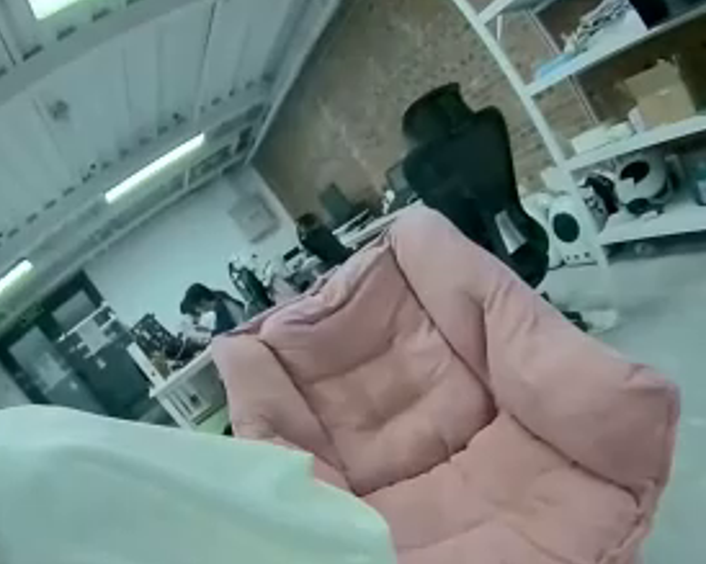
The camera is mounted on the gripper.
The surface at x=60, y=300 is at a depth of 391.6 cm.
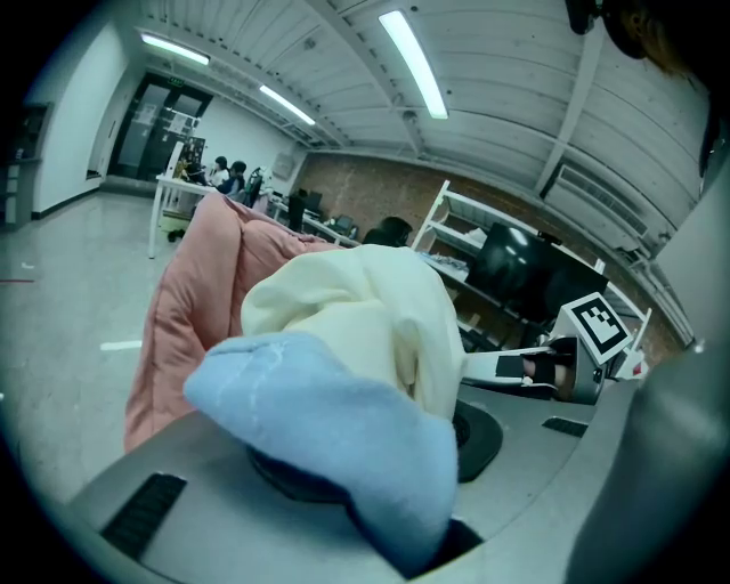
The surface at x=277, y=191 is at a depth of 397.4 cm.
